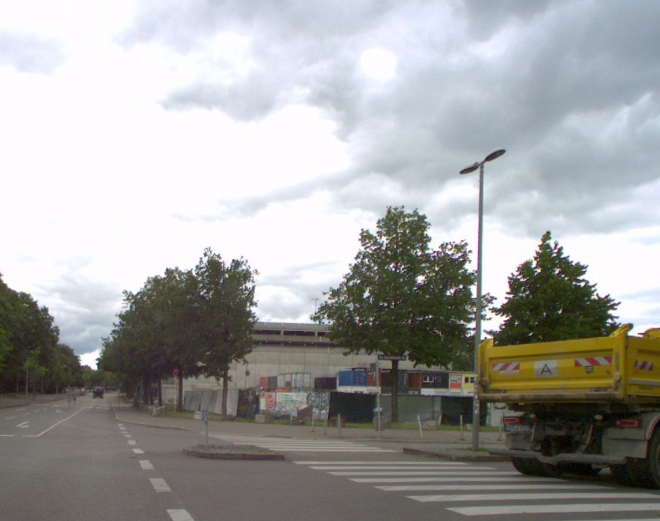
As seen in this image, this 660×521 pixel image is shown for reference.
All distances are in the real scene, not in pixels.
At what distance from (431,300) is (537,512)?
74.3ft

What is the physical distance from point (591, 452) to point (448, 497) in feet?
12.9

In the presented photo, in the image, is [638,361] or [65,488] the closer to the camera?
[65,488]

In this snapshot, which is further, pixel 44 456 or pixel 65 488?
pixel 44 456

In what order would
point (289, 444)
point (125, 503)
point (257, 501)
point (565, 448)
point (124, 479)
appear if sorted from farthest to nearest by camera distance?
point (289, 444)
point (565, 448)
point (124, 479)
point (257, 501)
point (125, 503)

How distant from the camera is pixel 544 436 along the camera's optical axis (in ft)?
39.5

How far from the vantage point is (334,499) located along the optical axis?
325 inches

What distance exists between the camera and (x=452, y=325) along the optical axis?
3307cm

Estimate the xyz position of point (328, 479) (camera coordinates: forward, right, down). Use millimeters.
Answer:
(10216, -12, 3794)

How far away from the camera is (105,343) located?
49843 millimetres

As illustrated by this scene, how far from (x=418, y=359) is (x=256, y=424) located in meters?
8.41

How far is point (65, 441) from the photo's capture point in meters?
16.3

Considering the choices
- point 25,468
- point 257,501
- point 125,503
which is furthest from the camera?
point 25,468

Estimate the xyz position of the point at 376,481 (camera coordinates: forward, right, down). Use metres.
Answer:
(10.38, 0.82, 3.82)

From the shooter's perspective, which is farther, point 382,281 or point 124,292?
point 124,292

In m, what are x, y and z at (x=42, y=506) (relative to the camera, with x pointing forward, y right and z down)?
(6.59, -3.70, 3.10)

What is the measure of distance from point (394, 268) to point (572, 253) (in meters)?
9.87

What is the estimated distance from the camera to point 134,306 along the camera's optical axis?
5080cm

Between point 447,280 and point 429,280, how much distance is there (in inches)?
32.5

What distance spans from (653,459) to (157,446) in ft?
36.9

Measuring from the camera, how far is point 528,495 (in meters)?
9.42

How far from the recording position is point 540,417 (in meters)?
12.0

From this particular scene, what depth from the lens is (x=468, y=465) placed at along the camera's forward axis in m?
14.0
